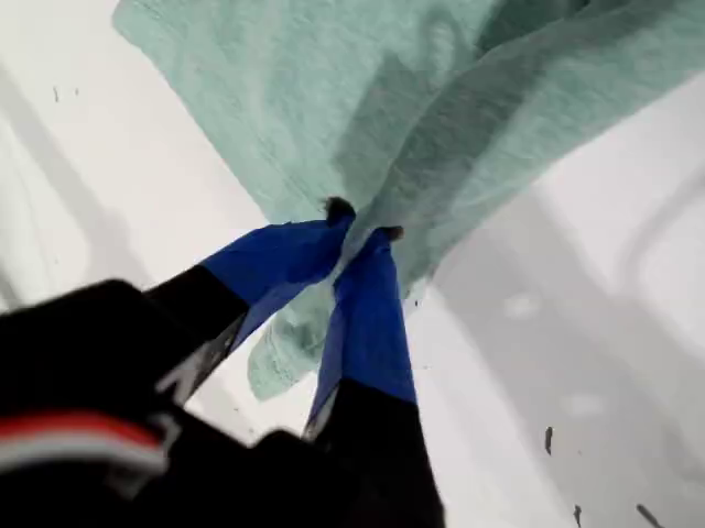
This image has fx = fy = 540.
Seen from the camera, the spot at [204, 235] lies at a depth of 288 mm.
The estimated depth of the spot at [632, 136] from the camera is 143 mm.
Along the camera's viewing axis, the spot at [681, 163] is 141 mm out.
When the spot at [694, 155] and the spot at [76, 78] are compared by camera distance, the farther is the spot at [76, 78].
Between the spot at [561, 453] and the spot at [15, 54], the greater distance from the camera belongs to the spot at [15, 54].
